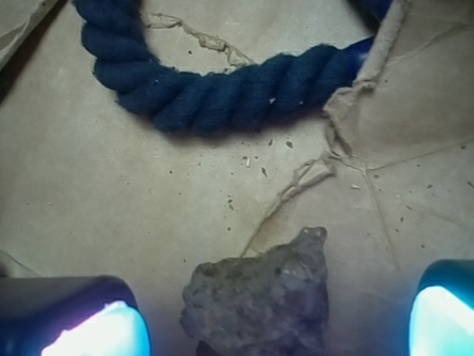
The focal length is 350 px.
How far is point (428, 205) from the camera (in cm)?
9.3
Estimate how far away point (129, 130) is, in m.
0.108
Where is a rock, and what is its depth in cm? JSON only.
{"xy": [257, 308], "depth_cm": 7.0}
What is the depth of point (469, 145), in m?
0.091
